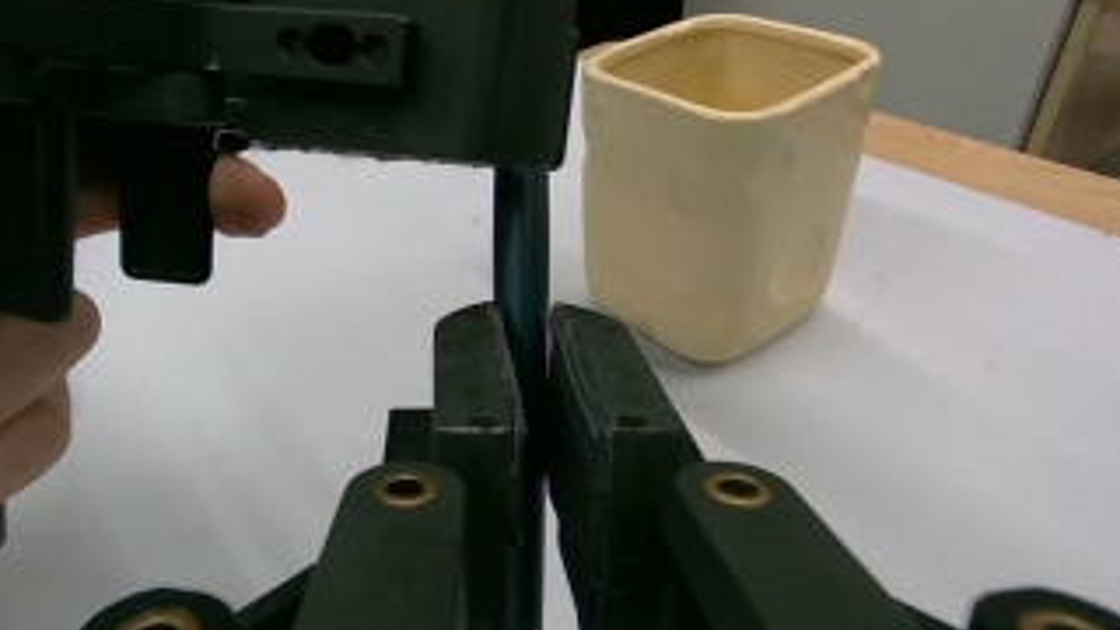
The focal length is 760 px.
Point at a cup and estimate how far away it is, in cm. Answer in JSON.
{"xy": [677, 169], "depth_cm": 25.6}
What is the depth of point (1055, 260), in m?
0.331
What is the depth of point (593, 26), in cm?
137.8
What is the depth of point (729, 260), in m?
0.265
